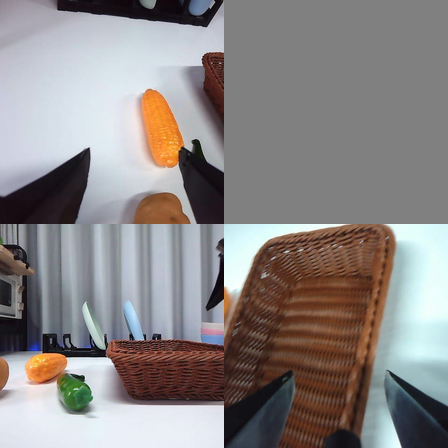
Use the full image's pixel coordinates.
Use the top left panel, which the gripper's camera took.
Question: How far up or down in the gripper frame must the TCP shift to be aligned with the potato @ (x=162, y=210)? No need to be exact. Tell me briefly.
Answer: Should be 4 inches down.

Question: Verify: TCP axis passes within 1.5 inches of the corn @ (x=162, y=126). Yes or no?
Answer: No.

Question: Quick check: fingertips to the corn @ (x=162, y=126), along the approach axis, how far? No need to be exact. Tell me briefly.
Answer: 6 inches or so.

